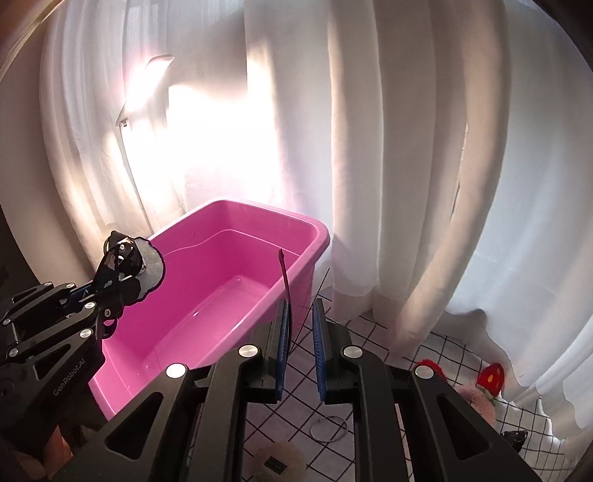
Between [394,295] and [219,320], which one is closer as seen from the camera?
[394,295]

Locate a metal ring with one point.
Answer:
(329, 428)

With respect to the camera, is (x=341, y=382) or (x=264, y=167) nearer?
(x=341, y=382)

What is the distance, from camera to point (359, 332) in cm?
36.8

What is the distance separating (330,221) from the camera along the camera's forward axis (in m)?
0.319

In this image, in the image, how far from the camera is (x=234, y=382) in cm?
5.9

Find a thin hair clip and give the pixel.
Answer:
[285, 277]

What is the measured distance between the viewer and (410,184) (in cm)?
22.0

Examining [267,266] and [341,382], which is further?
[267,266]

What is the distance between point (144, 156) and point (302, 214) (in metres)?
0.524

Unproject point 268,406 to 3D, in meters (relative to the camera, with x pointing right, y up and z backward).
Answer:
(-0.042, -0.239, -0.275)

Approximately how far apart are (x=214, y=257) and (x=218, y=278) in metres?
0.051

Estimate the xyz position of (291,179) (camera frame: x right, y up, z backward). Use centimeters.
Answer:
(-0.7, 8.1, -30.0)

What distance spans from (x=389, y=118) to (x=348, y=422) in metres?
0.379

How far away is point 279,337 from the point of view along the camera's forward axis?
0.283 ft

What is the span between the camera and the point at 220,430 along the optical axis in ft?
0.135

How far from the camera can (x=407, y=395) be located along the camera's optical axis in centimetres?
5.8

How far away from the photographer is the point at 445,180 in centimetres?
19.2

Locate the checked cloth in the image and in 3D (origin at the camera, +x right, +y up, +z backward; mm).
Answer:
[377, 336], at (138, -160, -355)

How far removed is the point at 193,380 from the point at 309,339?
0.331 meters

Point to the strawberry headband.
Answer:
(482, 392)
